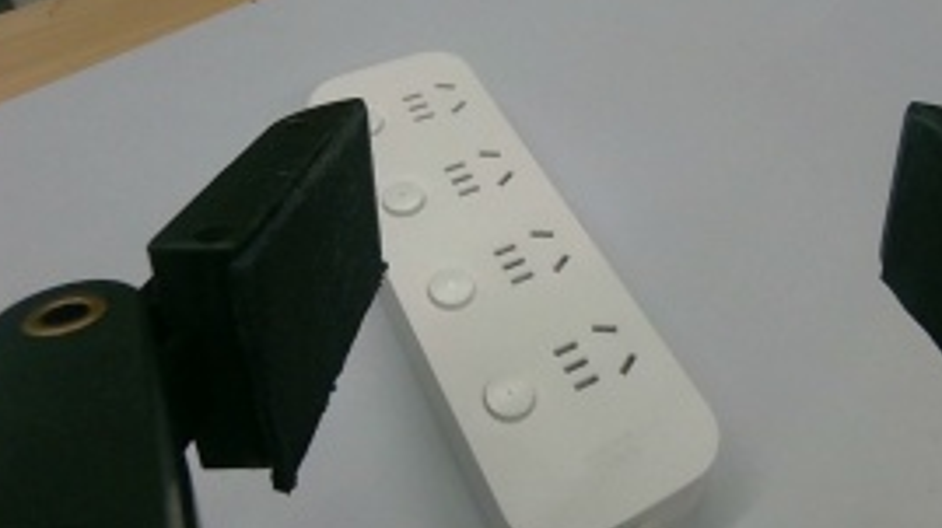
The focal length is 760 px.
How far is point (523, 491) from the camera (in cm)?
20.4
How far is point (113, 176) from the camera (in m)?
0.310
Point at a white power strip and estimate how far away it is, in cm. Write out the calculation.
Pixel: (513, 309)
Edges: (430, 377), (625, 291)
Size in the image = sqrt((625 - 430)**2 + (377 - 291)**2) = 213 px
Actual size ~ 6.7 cm
Distance from the camera = focal length * actual size / size in the image = 760 * 6.7 / 213 = 23.9 cm
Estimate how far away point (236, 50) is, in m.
0.363
